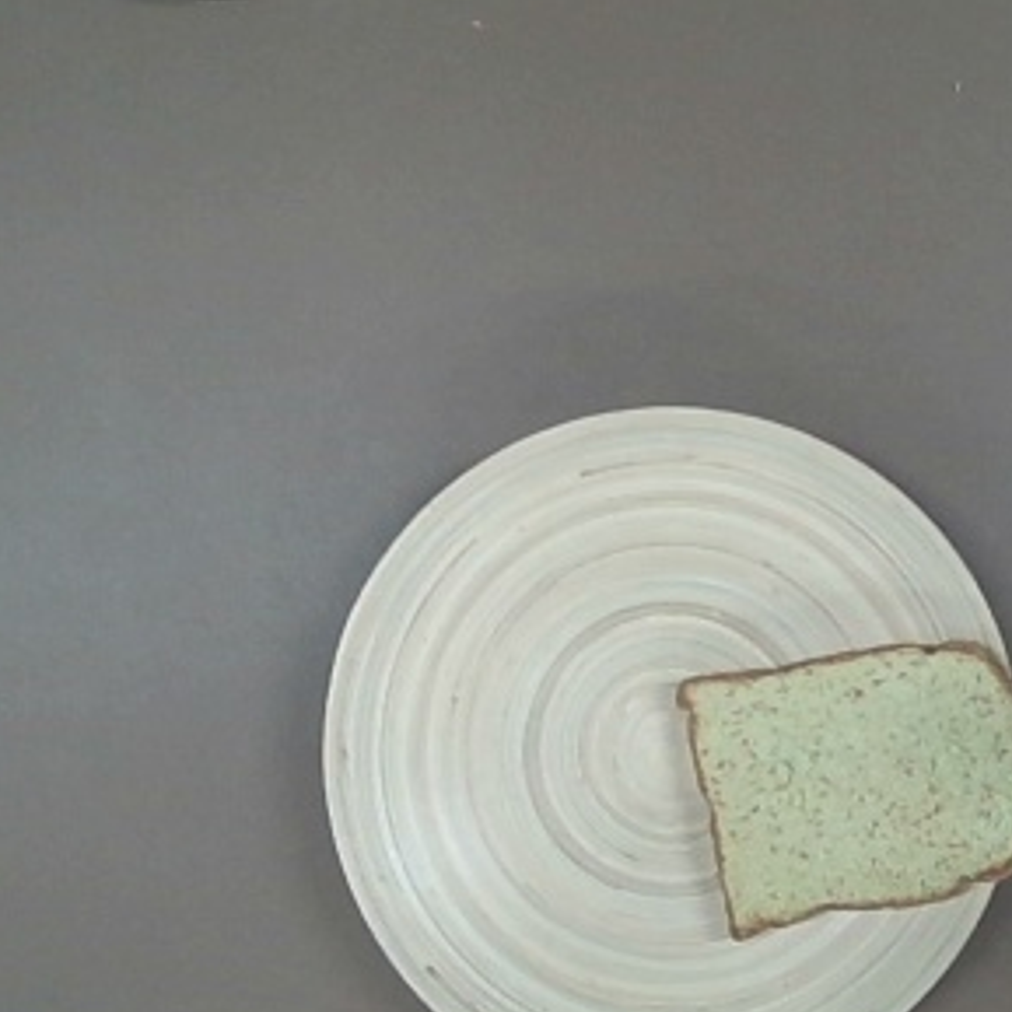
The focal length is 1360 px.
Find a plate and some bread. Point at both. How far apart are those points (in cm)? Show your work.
Plate: pixel (572, 754), depth ~ 62.1 cm
Bread: pixel (863, 782), depth ~ 58.4 cm
Gap in the image plane ~ 12.7 cm
Depth gap = 62.1 - 58.4 = 3.7 cm
Straight-line distance = sqrt(gap in the image plane**2 + depth gap**2) = sqrt(12.7**2 + 3.7**2) = 13.2 cm
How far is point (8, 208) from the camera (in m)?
0.616
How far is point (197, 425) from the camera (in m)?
0.622
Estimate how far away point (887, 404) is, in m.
0.624
